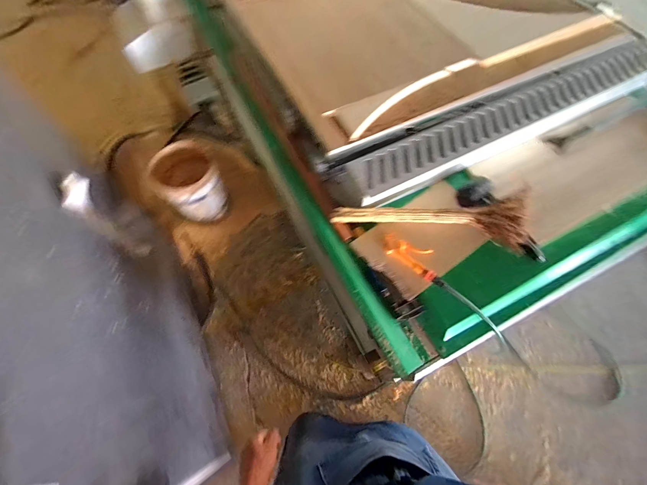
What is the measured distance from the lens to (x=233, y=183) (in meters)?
1.77

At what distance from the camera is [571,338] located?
142.7 cm

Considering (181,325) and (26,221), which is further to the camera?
(181,325)

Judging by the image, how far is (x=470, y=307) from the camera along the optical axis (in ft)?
2.42

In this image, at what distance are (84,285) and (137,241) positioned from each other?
0.37 metres

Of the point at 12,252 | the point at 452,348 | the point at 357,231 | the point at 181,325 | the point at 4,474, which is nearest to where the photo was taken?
the point at 4,474

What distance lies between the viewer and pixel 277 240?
162.8cm

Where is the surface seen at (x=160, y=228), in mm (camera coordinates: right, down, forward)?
(-1012, -86, 1838)

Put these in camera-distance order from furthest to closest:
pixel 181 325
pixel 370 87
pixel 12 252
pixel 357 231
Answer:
pixel 181 325, pixel 370 87, pixel 357 231, pixel 12 252

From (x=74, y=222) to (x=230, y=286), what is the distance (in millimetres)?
861

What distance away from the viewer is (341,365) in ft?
4.54

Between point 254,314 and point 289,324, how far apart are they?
18.6 centimetres

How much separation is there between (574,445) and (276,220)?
1687 millimetres

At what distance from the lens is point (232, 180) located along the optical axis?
1769mm

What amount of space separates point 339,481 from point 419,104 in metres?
0.97

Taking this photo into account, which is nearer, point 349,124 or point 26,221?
point 26,221

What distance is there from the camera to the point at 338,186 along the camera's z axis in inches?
35.14

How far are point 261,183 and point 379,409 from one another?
4.525ft

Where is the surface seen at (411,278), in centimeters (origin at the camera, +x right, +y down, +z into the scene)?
(23.0, 9.4, 77.4)

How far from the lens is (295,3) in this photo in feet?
4.17

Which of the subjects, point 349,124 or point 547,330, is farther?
point 547,330

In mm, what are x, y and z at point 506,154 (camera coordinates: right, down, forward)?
(675, -324, 1088)

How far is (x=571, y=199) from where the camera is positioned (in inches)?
35.29
